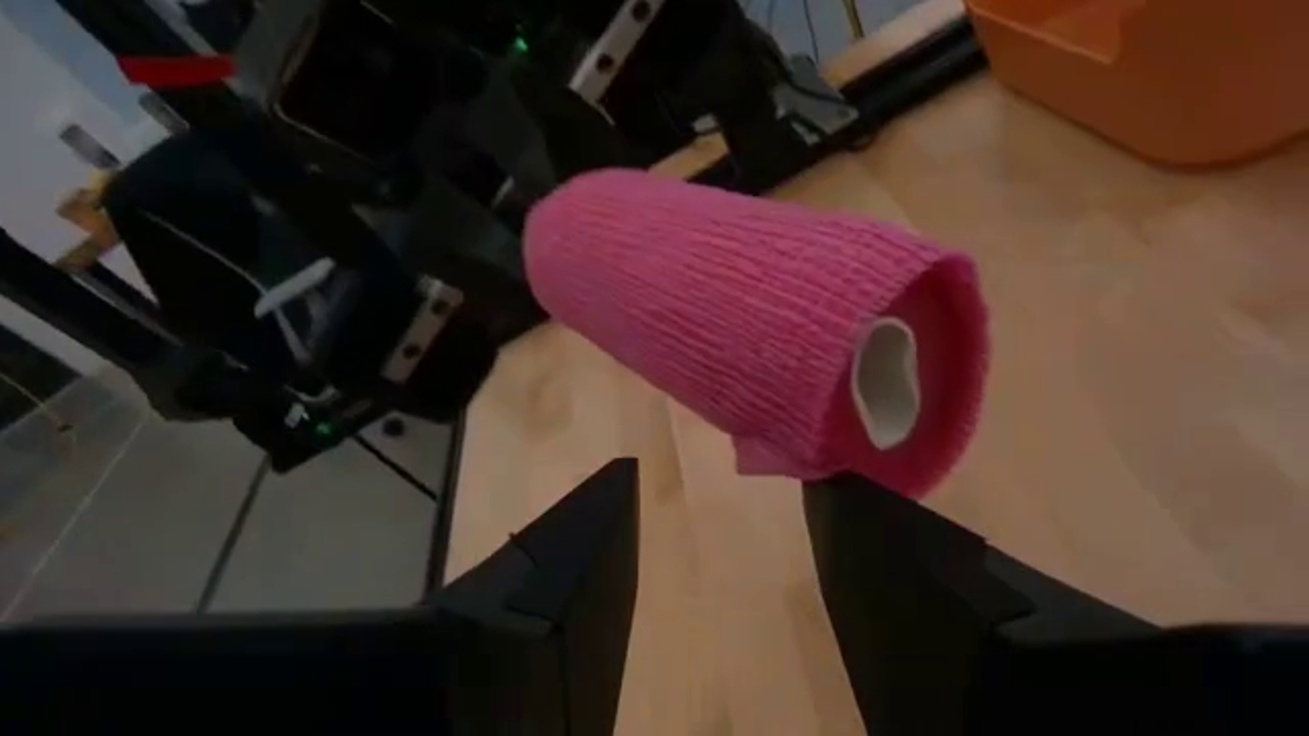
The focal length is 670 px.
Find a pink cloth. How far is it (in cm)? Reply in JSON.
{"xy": [725, 287], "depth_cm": 10.3}
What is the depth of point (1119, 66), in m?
0.36
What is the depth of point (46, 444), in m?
4.80
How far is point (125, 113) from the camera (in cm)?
418.5
